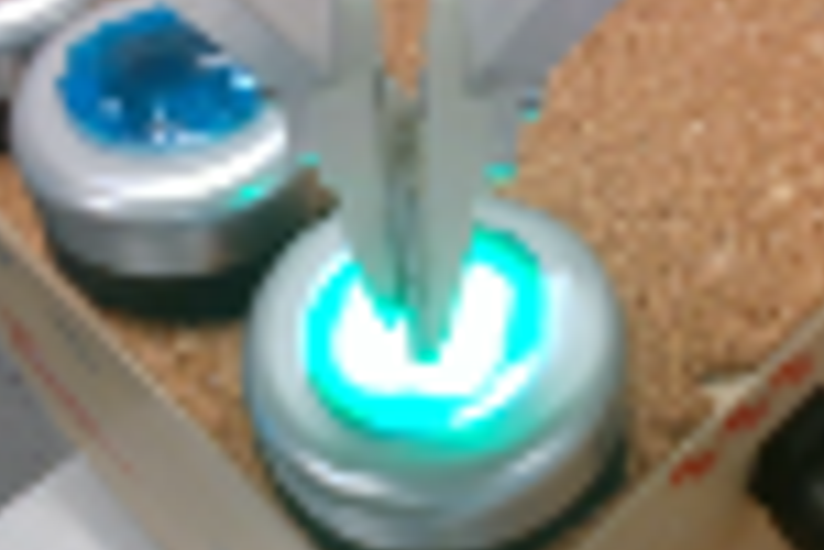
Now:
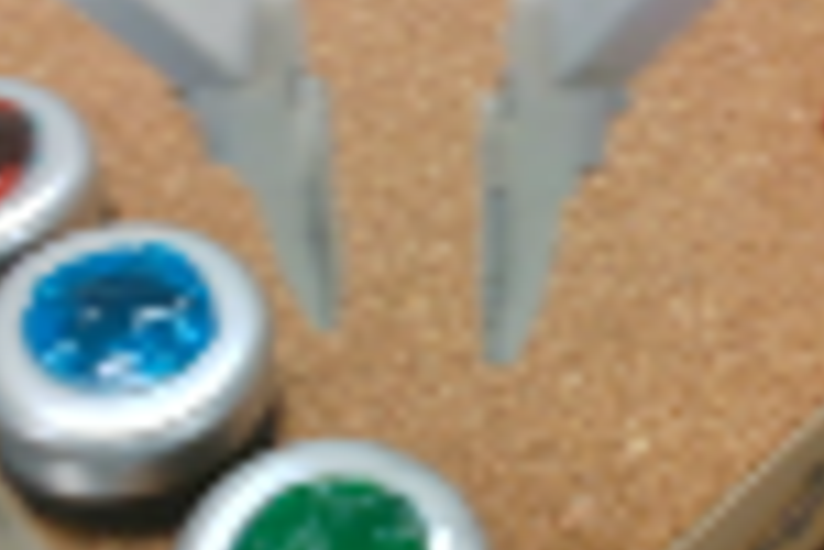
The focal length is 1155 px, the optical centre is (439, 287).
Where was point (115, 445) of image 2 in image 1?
[175, 211]
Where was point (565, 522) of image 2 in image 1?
[702, 279]
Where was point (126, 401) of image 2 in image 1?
[186, 158]
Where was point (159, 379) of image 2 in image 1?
[217, 137]
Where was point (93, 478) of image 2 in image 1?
[156, 254]
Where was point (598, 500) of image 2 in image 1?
[739, 253]
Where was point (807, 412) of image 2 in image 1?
out of view
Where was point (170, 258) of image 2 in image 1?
hidden
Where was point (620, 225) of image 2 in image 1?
out of view
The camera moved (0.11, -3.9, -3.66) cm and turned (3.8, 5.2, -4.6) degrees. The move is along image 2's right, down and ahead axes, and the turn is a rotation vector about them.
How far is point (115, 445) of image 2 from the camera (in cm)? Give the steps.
Same point in image 1: (175, 211)
Lens distortion: small
Without the rotation = (175, 211) rotated by (-3.8, -5.2, 4.6) degrees = (67, 261)
Parallax in y = 261 - 445 = -184 px
Pixels from centre = 261 - 287 = -26 px
Depth = (focal length × move down - pixels from centre × move ahead) / parallax = (1155 × (-3.9) - (-26) × (-3.66)) / (-184) = (-4504.5 - 95.16) / (-184) = -4599.66 / (-184) = 25.0 cm
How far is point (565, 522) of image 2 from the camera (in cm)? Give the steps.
Same point in image 1: (702, 279)
Lens distortion: small
Without the rotation = (702, 279) rotated by (-3.8, -5.2, 4.6) degrees = (591, 372)
Parallax in y = 372 - 522 = -150 px
Pixels from centre = 372 - 287 = 85 px
Depth = (focal length × move down - pixels from centre × move ahead) / parallax = (1155 × (-3.9) - 85 × (-3.66)) / (-150) = (-4504.5 - (-311.1)) / (-150) = -4193.4 / (-150) = 28.0 cm
